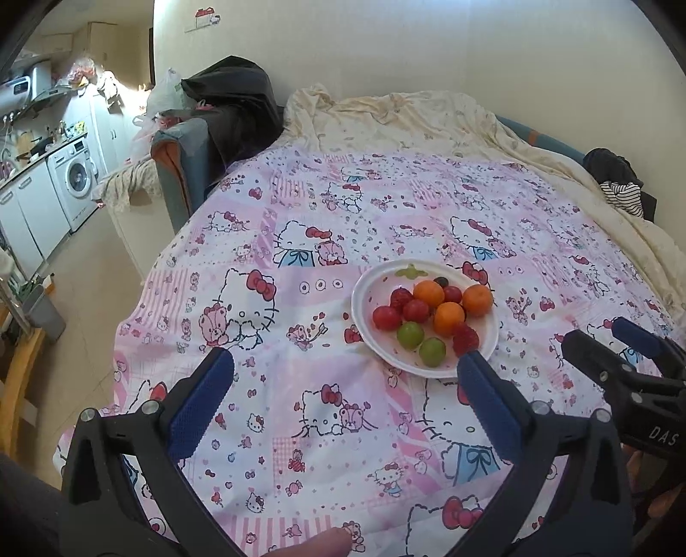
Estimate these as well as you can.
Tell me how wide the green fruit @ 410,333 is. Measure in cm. 3.2
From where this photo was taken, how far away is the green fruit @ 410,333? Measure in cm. 29.2
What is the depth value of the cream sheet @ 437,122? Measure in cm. 120.4
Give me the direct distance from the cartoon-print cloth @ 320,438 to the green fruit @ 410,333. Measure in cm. 15.3
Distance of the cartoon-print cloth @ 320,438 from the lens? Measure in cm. 20.7
